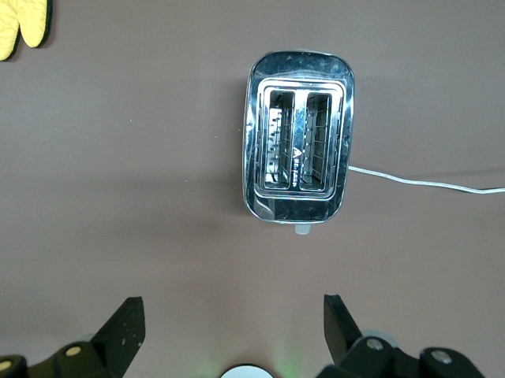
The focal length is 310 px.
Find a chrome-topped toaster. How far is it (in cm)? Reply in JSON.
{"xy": [299, 138], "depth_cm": 43.9}
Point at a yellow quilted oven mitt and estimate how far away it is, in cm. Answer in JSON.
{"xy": [23, 22], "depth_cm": 55.6}
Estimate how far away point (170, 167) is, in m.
0.62
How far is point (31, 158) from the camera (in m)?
0.62
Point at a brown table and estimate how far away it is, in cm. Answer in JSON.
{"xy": [143, 174], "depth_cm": 62.5}
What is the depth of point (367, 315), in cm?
68.5
